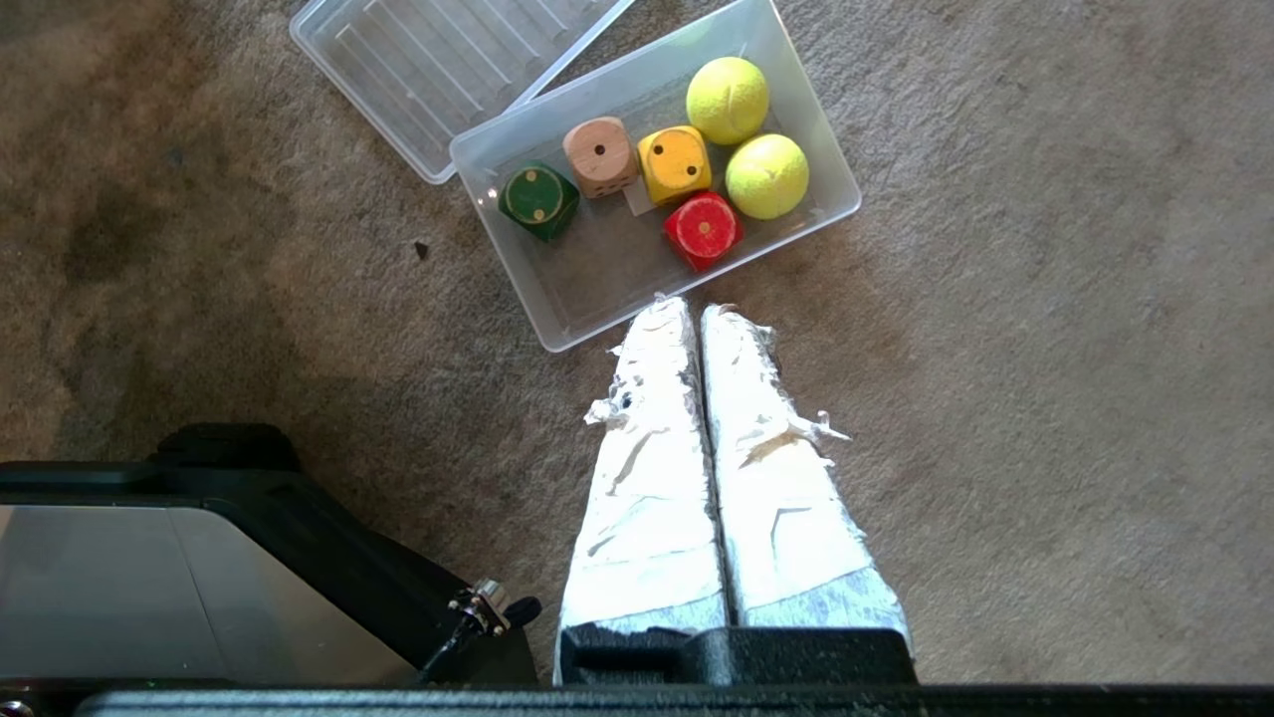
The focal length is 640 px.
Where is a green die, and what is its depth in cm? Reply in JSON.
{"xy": [537, 197], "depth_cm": 50.6}
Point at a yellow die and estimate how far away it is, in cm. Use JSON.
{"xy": [670, 150], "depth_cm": 50.2}
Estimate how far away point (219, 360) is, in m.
0.57
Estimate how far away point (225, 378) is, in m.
0.57
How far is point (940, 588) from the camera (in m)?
0.58
